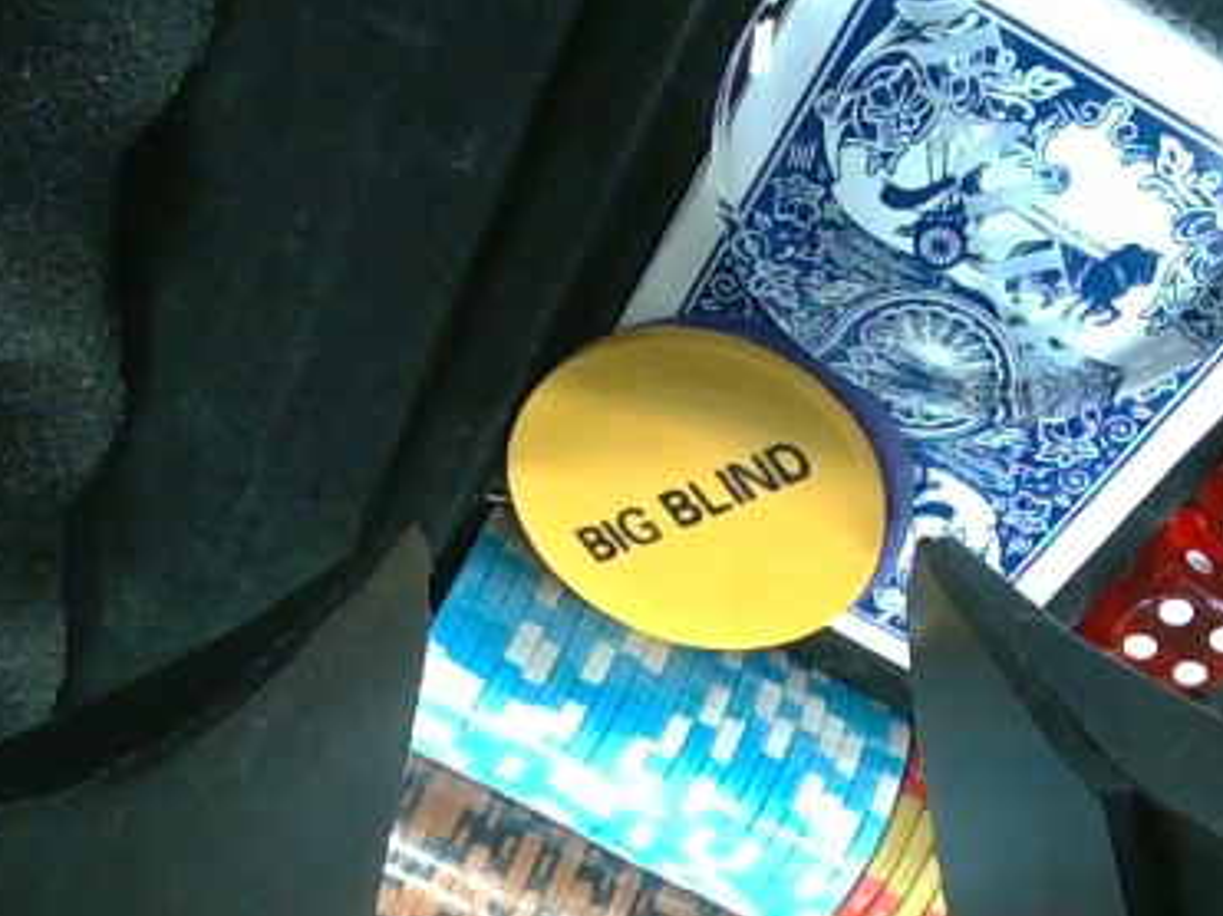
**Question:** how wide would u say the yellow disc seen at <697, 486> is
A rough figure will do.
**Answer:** 5 cm

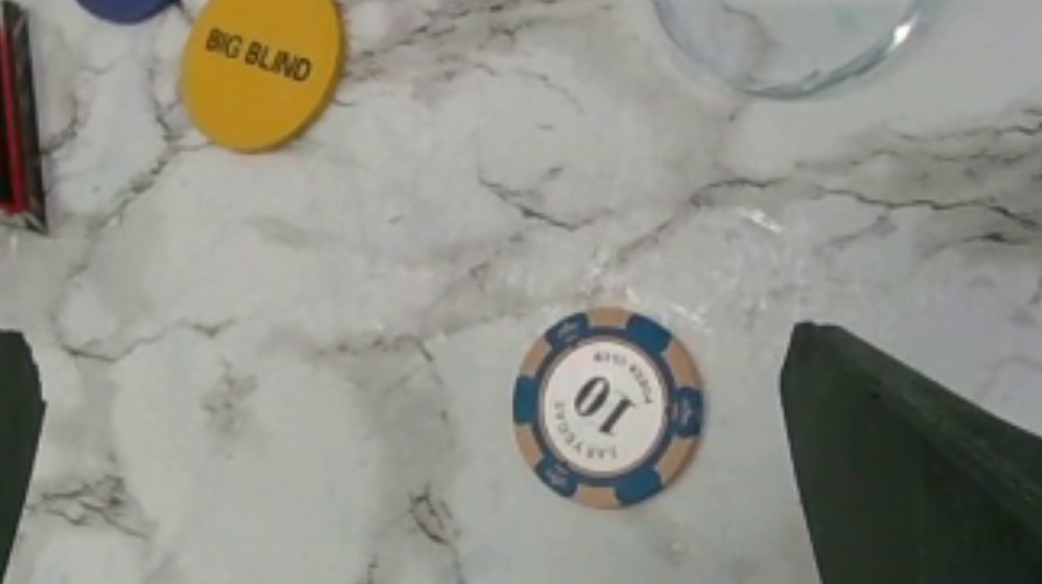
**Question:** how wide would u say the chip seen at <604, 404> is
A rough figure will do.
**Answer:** 4 cm

